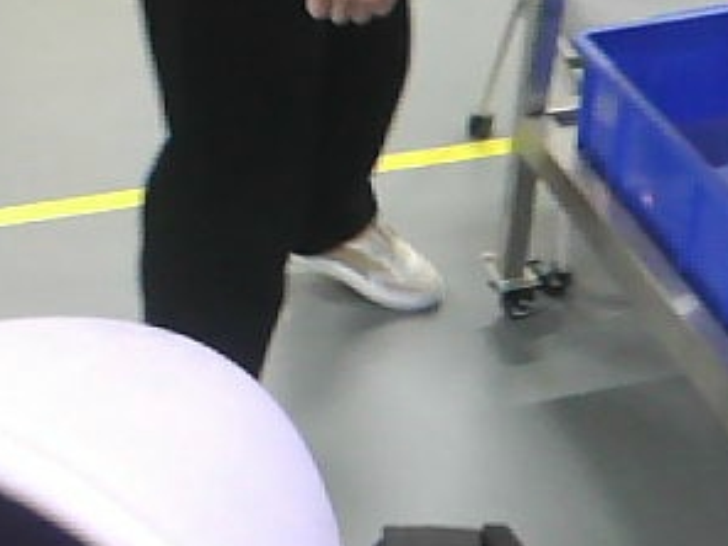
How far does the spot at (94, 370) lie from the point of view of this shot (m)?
0.12 m
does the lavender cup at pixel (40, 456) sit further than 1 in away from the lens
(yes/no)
yes
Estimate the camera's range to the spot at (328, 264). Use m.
1.98 m
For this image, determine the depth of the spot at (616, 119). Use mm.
1538 mm
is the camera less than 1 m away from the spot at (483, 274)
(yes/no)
no
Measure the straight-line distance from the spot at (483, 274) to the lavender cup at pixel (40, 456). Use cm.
203 cm
